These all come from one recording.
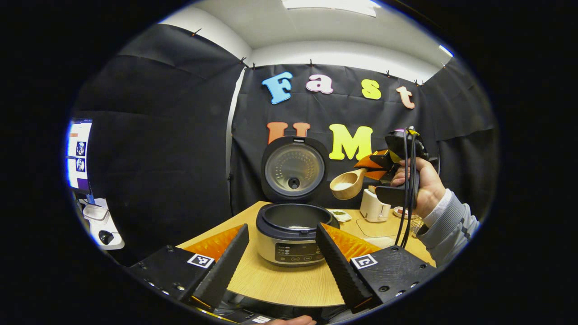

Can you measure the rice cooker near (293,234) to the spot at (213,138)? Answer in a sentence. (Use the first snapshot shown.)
Measured point to point, the rice cooker near (293,234) and the spot at (213,138) are 852 mm apart.
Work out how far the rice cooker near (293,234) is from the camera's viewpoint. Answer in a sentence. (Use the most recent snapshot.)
The camera is separated from the rice cooker near (293,234) by 261 mm.
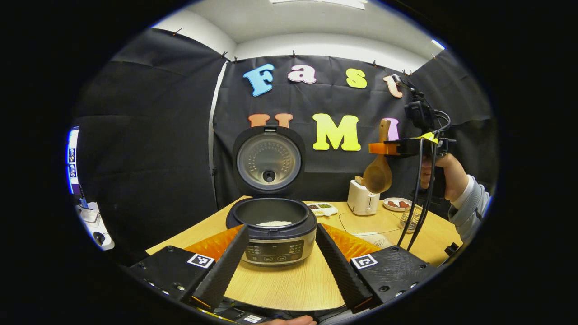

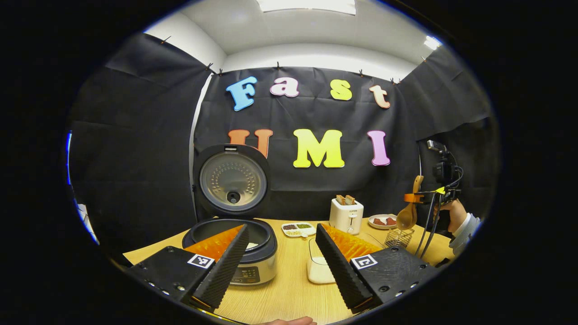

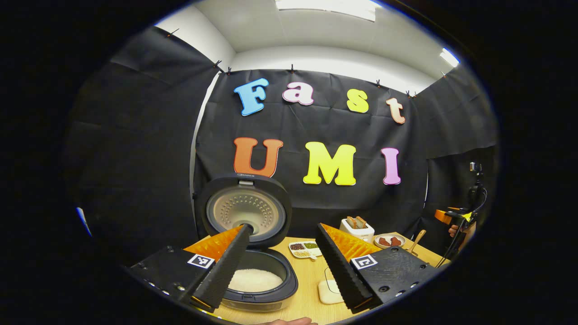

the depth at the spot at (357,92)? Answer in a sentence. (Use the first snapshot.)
Seen from the camera, the spot at (357,92) lies at a depth of 891 mm.
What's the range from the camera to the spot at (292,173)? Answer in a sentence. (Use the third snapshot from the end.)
Relative to the camera, the spot at (292,173) sits at a depth of 430 mm.
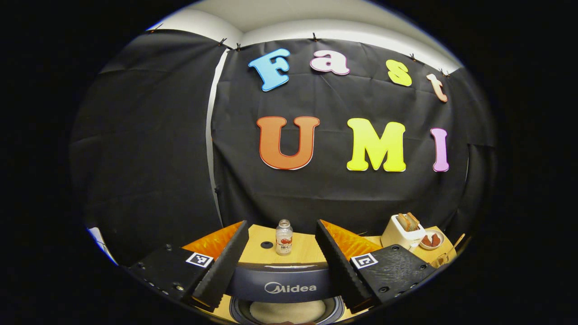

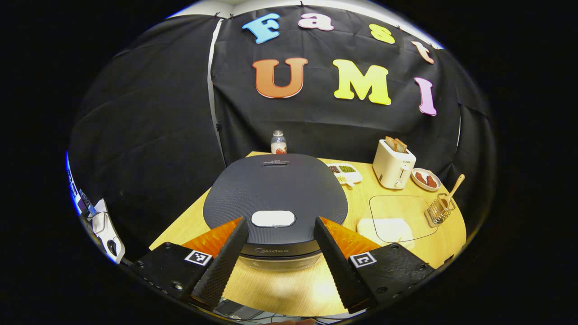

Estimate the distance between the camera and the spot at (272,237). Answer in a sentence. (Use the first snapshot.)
The image puts the spot at (272,237) at a depth of 253 mm.
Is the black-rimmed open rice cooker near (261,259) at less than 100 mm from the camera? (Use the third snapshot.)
No
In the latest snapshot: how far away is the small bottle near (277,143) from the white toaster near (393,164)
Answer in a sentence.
The 3D distance between the white toaster near (393,164) and the small bottle near (277,143) comes to 431 mm.
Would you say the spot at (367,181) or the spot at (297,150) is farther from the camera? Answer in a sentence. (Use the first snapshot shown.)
Of the spot at (367,181) and the spot at (297,150), the one sitting further away is the spot at (367,181).
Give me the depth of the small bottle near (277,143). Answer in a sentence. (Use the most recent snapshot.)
The distance between the lens and the small bottle near (277,143) is 534 mm.
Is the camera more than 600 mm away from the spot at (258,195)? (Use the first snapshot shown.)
Yes
